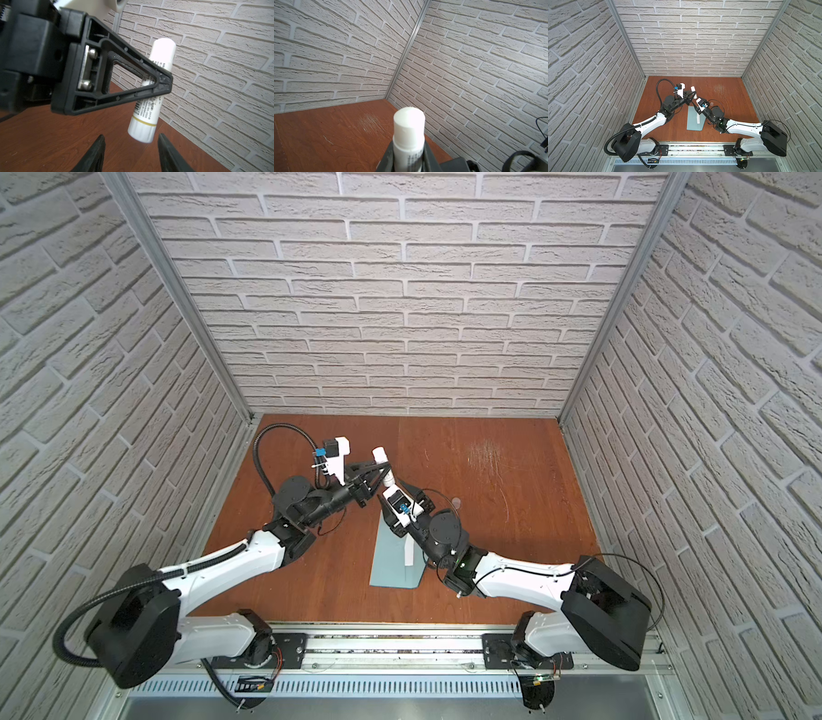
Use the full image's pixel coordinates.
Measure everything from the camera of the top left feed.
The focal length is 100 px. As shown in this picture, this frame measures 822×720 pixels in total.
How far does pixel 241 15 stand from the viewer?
37.0cm

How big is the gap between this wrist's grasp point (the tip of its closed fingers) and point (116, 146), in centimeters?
30.8

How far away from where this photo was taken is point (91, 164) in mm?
63

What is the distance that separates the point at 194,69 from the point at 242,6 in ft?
0.849

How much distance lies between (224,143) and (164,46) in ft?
2.017

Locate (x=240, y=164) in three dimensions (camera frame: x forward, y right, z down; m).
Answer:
(0.424, 0.480, 0.330)

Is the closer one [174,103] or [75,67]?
[75,67]

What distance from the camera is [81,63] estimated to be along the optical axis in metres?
0.063

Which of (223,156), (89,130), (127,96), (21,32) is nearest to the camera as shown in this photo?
(21,32)

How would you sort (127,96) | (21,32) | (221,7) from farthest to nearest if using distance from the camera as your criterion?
(221,7), (127,96), (21,32)

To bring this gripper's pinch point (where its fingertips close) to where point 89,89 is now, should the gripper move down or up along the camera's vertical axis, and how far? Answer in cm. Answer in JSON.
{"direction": "up", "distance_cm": 4.7}

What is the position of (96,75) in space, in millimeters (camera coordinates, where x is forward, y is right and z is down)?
(74, -27, -6)

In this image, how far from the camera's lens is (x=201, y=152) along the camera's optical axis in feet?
1.493

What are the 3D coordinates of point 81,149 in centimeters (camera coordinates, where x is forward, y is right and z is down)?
(30.7, -15.7, 19.3)

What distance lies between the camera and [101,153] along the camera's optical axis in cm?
8.2

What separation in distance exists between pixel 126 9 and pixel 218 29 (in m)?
0.550

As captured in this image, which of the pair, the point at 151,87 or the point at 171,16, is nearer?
the point at 151,87

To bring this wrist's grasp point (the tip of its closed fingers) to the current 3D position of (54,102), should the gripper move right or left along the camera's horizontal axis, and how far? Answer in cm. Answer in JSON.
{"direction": "left", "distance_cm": 4.6}

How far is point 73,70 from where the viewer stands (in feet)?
0.204

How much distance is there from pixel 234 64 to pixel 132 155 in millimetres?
532

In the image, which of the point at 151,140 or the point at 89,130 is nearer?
the point at 151,140

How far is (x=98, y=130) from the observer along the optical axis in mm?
383

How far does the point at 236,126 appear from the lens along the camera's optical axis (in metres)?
0.420

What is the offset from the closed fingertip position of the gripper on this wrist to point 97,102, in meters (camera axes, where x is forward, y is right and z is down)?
(-0.027, -0.023, -0.039)

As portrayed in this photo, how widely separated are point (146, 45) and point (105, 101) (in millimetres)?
610

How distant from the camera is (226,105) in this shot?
0.431m

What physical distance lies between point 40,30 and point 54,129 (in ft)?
1.299
